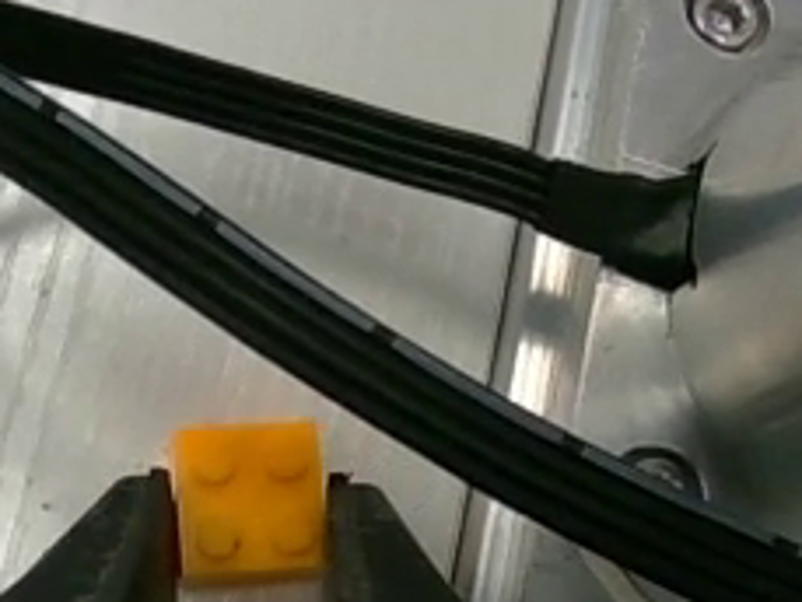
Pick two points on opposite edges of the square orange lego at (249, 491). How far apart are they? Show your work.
Actual size ≈ 1.7 cm
Edges: (245, 424), (255, 578)
Size in the image = √((255 - 245)² + (578 - 424)²) = 154 px
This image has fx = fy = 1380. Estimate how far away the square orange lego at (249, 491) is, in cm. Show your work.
Depth = focal length × actual size / size in the image = 1380 × 1.7 / 154 = 15.2 cm
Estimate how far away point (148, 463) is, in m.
0.15
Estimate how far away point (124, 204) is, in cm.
11.1
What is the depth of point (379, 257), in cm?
16.6
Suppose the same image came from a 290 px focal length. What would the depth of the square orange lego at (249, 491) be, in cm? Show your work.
Depth = focal length × actual size / size in the image = 290 × 1.7 / 154 = 3.2 cm
